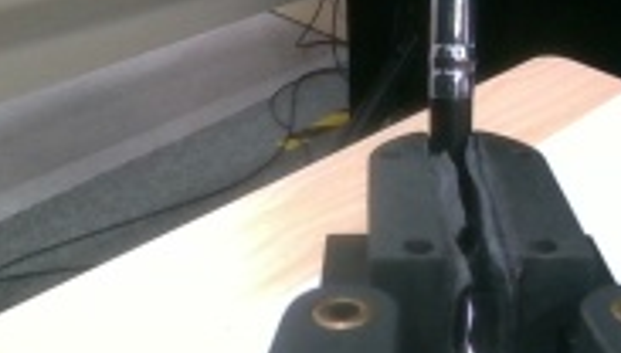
Could you check if the spot at pixel (x=161, y=280) is closer to the camera than 0.6 meters?

yes

Give me the depth of the spot at pixel (x=520, y=110). Report lengths in m. Roughly is fine. Answer in a sentence.

Measured from the camera, the spot at pixel (x=520, y=110) is 0.54 meters away.

What's nearer the camera in this picture, the spot at pixel (x=262, y=178) or the spot at pixel (x=249, y=242)? Answer in a sentence.

Of the spot at pixel (x=262, y=178) and the spot at pixel (x=249, y=242), nearest the camera position is the spot at pixel (x=249, y=242).

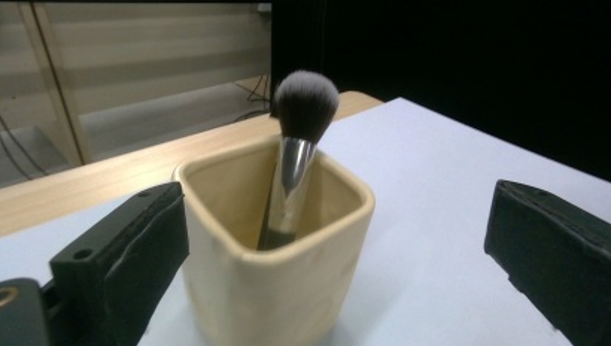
Could you check if the spot at pixel (x=300, y=23) is closer to the camera than 0.9 meters?

no

Give me the depth of the thin brush near (x=300, y=143). Report lengths in m. Roughly is fine. Answer in a sentence.

Measured from the camera, the thin brush near (x=300, y=143) is 0.17 meters away.

What's nearer the camera in this picture, the cup near (x=274, y=255) or the spot at pixel (x=164, y=227)? Answer in a sentence.

Of the cup near (x=274, y=255) and the spot at pixel (x=164, y=227), nearest the camera position is the spot at pixel (x=164, y=227).

